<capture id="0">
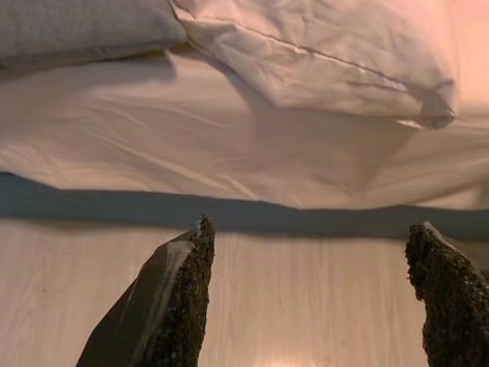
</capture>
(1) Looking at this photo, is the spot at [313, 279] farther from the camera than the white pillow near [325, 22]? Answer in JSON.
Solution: {"result": true}
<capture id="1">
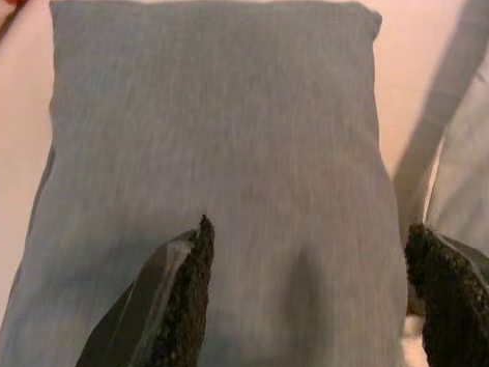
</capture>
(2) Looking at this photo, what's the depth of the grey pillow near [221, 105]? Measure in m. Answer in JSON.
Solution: {"result_m": 0.241}
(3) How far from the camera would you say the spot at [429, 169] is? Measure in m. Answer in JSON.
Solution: {"result_m": 0.287}
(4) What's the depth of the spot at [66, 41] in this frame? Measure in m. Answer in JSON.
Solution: {"result_m": 0.320}
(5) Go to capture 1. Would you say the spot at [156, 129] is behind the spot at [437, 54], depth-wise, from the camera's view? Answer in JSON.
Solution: {"result": false}
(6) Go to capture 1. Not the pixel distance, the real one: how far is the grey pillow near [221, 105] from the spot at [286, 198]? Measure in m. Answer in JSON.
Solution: {"result_m": 0.068}
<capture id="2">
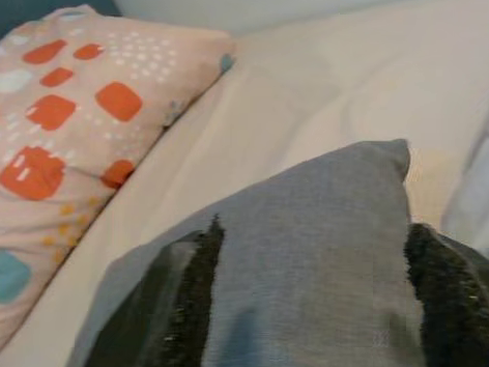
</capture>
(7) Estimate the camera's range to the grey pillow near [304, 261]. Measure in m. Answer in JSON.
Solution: {"result_m": 0.195}
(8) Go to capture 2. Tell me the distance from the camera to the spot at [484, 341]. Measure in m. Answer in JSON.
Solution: {"result_m": 0.072}
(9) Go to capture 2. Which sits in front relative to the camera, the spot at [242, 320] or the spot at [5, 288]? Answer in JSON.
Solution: {"result": "spot at [242, 320]"}
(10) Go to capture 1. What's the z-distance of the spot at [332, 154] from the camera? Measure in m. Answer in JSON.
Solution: {"result_m": 0.229}
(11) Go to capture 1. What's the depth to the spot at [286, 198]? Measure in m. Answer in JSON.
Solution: {"result_m": 0.213}
